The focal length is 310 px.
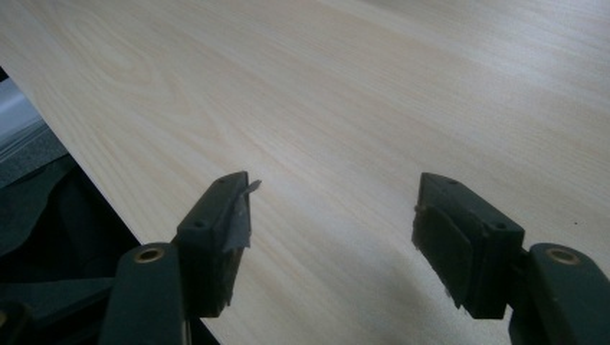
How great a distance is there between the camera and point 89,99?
0.205m

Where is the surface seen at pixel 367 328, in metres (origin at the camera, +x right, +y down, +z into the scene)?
(0.024, 0.059, 0.118)

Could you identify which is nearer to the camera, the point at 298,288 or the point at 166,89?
the point at 298,288

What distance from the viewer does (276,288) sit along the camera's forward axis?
13.0 cm

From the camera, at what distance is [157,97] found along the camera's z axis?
0.651ft

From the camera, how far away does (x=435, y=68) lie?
182mm

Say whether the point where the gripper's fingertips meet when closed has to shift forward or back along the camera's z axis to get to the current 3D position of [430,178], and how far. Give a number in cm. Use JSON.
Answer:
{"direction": "back", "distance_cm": 2.2}

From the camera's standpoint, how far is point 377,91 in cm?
17.8

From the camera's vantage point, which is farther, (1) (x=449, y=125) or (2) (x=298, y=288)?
(1) (x=449, y=125)

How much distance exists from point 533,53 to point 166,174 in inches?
8.52

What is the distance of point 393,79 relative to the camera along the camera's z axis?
0.181 meters

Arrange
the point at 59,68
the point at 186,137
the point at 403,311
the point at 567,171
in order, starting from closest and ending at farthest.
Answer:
1. the point at 403,311
2. the point at 567,171
3. the point at 186,137
4. the point at 59,68

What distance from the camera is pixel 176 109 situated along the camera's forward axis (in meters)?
0.190

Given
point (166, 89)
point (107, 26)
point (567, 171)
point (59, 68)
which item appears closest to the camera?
point (567, 171)

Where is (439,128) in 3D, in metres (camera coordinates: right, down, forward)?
(0.069, -0.022, 0.160)

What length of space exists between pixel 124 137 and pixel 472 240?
187 millimetres

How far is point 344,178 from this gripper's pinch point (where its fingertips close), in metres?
0.041

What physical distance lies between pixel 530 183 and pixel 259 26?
7.54 inches

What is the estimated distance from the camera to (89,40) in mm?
243

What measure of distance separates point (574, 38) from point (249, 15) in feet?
0.682

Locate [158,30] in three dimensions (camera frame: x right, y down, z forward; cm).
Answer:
(-11.1, -10.8, 23.7)

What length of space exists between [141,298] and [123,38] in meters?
0.248

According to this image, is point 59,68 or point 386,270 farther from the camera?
point 59,68

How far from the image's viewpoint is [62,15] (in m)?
0.267

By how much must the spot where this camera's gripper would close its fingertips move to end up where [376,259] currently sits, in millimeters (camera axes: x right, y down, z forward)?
(21, 30, 18)

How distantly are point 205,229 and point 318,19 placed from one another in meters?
0.196

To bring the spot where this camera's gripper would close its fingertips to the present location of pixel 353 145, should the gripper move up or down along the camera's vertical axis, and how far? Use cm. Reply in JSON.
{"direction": "up", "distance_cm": 2.0}
